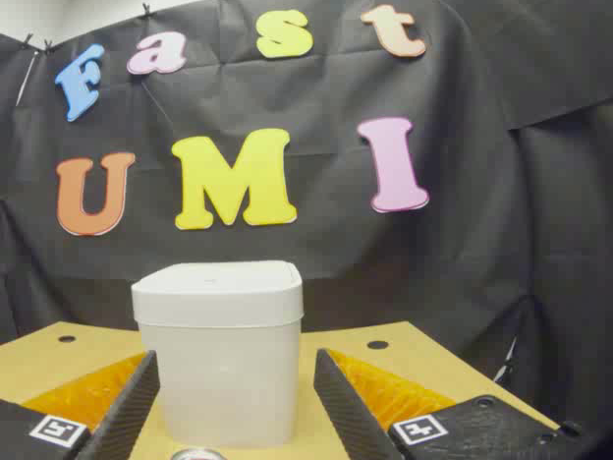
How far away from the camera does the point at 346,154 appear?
0.86m

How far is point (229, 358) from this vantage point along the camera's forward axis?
0.32 meters

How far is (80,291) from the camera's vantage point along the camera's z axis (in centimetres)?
81.5

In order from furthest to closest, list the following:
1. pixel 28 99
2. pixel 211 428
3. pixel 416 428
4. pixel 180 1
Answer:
pixel 180 1, pixel 28 99, pixel 211 428, pixel 416 428

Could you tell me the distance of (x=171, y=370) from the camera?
0.32 metres

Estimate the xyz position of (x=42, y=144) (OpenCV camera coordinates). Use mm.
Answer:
(-946, -357, 806)

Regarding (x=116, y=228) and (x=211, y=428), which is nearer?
(x=211, y=428)

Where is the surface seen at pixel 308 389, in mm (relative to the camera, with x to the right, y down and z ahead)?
(21, 356, 549)

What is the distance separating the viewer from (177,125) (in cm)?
85.8

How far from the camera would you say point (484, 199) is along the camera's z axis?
2.734 ft

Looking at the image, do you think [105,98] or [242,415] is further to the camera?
[105,98]

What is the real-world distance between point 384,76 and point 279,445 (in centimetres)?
105.3

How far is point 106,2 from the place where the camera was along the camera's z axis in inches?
37.34

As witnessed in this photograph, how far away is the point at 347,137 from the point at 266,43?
0.46 meters

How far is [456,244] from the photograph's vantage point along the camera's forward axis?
2.778 feet

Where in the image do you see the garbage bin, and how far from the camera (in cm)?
(222, 352), 32.2 cm

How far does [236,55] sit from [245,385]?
40.97 inches

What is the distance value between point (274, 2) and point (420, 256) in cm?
110.9
